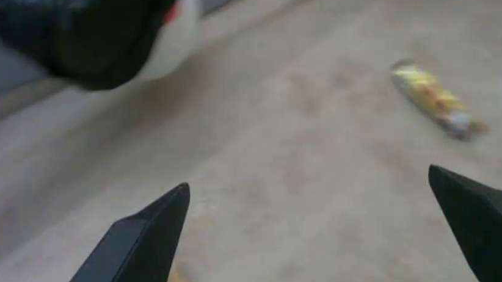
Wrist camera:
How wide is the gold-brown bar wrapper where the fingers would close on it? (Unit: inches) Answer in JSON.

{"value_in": 2.6}

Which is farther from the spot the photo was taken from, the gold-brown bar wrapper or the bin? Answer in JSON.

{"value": "gold-brown bar wrapper"}

